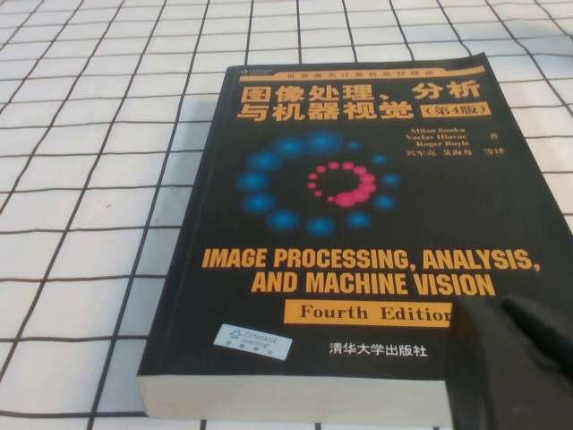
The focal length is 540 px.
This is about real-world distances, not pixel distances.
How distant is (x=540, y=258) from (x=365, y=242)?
0.259 feet

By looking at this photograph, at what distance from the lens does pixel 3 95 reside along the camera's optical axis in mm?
490

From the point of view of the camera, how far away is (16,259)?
1.086ft

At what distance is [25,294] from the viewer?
30.9 cm

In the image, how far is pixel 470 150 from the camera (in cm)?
32.1

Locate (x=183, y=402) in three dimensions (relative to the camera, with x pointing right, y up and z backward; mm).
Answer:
(-45, -77, -233)

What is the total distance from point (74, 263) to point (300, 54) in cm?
29.0

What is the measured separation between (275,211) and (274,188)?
0.067 ft

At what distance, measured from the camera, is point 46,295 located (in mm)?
307

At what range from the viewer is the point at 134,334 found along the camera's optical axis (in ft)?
0.923

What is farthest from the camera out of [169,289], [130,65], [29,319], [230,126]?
[130,65]

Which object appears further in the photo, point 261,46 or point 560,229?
point 261,46

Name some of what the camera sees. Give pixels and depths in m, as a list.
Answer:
- black textbook [340, 225]: 0.280 m

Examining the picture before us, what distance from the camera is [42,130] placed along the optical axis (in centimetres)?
43.9

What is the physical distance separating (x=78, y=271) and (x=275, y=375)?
0.519 ft

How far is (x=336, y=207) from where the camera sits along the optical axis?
290 mm

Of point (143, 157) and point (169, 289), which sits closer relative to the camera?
point (169, 289)

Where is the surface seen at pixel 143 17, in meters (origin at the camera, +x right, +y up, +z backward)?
(-0.158, 0.221, -0.597)
